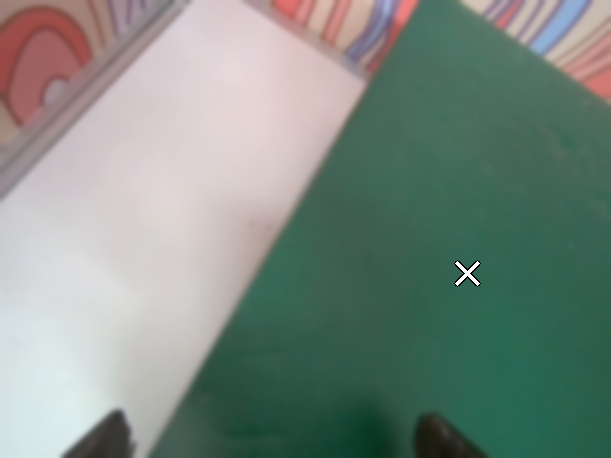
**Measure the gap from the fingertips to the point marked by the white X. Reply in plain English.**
Straight-line range from the fingertips to the point marked by the white X: 0.094 m.

